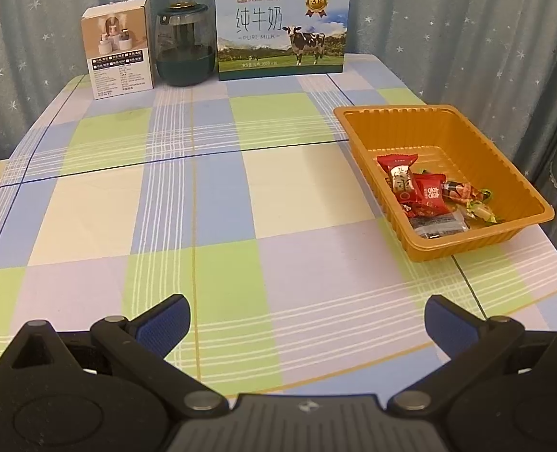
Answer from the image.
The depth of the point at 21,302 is 33 cm.
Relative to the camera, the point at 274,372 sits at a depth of 30 cm.
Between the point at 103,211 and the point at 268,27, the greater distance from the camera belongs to the point at 268,27.
